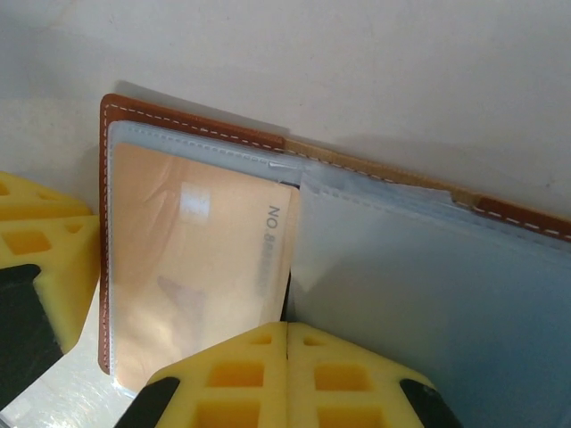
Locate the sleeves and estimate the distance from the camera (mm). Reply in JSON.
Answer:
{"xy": [419, 295], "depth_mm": 76}

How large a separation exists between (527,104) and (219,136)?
0.066 meters

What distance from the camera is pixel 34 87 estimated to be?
4.68 inches

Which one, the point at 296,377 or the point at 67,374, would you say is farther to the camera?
the point at 67,374

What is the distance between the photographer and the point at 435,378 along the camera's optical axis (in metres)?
0.079

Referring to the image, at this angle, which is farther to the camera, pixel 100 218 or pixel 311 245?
pixel 100 218

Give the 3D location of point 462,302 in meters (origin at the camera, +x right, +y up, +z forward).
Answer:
(0.037, -0.019, 0.073)

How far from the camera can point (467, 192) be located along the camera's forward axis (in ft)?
0.230

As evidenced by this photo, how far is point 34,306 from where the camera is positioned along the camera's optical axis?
0.283ft

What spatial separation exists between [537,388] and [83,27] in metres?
0.147

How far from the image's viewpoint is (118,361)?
11.9cm

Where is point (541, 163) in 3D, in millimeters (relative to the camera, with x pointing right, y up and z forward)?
(48, 9, 64)

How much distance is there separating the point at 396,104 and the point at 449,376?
0.061 metres

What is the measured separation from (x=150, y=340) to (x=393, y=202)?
0.285 feet

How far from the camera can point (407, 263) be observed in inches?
2.95

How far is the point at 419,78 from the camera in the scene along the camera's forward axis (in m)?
0.069

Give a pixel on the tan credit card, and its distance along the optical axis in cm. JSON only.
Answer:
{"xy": [197, 268], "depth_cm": 9.8}

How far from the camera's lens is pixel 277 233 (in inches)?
3.39

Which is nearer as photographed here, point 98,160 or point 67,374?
point 98,160
